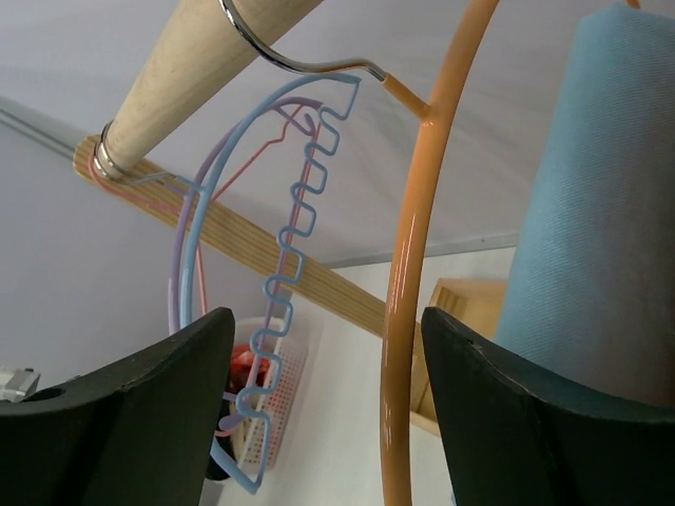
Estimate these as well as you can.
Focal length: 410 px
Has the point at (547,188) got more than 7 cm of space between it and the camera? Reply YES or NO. YES.
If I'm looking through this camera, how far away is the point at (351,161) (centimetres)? Approximately 65.6 cm.
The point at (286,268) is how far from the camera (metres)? Looks like 0.502 m.
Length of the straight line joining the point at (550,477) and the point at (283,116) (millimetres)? That's roughly 575 mm.
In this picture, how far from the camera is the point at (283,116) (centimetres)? Maybe 57.8 cm.
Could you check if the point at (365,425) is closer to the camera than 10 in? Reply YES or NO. NO.
